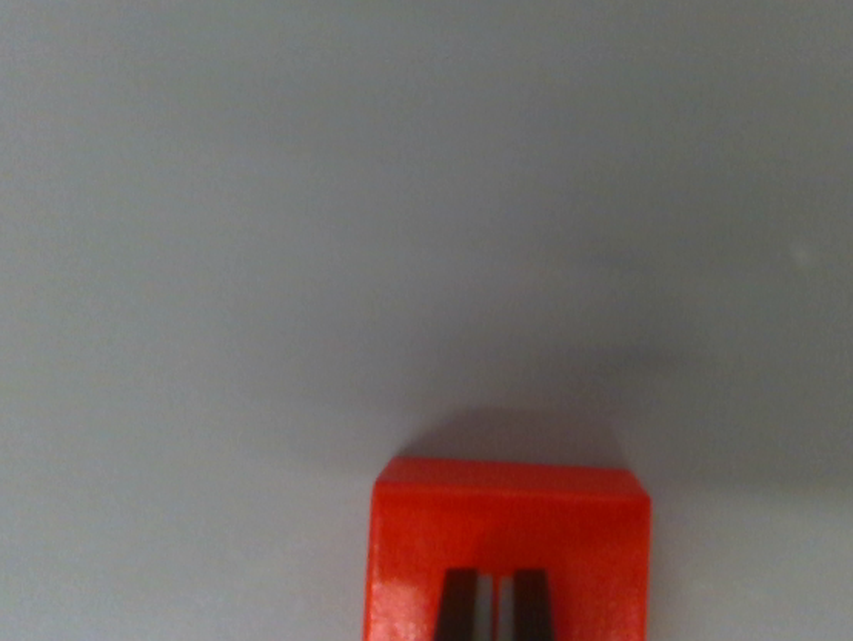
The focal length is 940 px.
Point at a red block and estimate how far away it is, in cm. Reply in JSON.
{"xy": [498, 518], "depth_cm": 14.6}
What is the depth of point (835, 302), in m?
0.167
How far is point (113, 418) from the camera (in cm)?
16.8
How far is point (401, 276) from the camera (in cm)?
16.7
